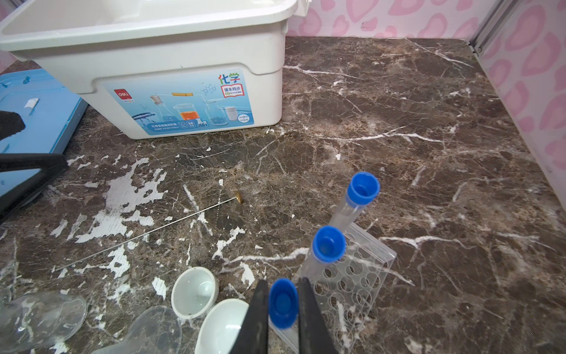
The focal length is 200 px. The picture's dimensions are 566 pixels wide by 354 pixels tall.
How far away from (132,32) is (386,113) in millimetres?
375

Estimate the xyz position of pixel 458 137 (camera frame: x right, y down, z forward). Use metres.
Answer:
(0.292, -0.063, 0.325)

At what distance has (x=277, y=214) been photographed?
27.6 cm

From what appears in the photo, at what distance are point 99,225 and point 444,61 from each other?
691mm

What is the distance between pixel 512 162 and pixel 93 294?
0.60 metres

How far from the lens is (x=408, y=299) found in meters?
0.22

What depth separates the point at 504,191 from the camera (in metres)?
0.28

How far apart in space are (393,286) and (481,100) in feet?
1.21

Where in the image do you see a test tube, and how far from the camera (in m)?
[283,303], 0.091 m

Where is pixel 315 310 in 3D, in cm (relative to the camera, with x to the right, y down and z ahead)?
(1.2, 4.5, 7.1)

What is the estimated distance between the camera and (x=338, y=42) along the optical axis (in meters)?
0.47

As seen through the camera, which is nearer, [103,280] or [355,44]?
[103,280]

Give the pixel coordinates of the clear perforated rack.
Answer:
(364, 276)

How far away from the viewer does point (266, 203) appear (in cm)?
28.5

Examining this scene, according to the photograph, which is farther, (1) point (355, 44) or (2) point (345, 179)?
(1) point (355, 44)

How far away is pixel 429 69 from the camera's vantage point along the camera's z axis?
41.0 centimetres

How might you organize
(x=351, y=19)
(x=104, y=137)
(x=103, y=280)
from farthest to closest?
(x=351, y=19), (x=104, y=137), (x=103, y=280)

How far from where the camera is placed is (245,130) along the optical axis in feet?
1.17

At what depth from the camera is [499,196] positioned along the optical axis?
0.27m
